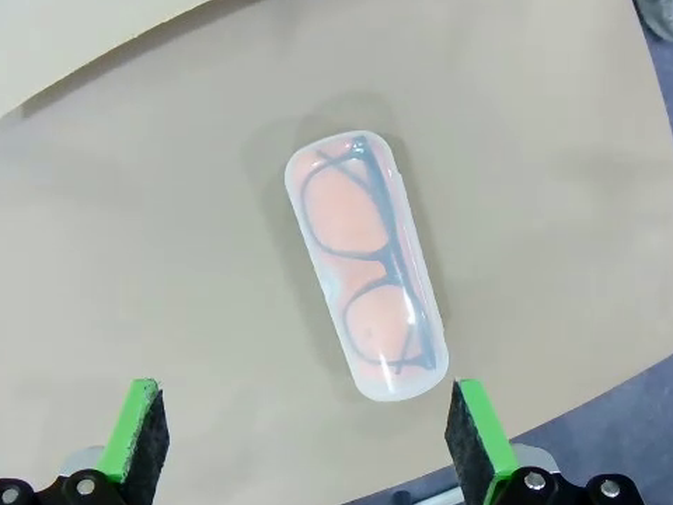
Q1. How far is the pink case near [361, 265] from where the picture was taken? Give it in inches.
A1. The depth is 12.0 in.

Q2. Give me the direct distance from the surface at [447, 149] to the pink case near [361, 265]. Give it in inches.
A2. Around 3.4 in, point to point.

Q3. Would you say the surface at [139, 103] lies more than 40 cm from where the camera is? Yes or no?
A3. no

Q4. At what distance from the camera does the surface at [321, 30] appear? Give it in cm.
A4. 27.1 cm.

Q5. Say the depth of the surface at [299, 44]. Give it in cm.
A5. Depth: 27.2 cm.

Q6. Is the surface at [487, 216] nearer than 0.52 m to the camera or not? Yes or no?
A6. yes

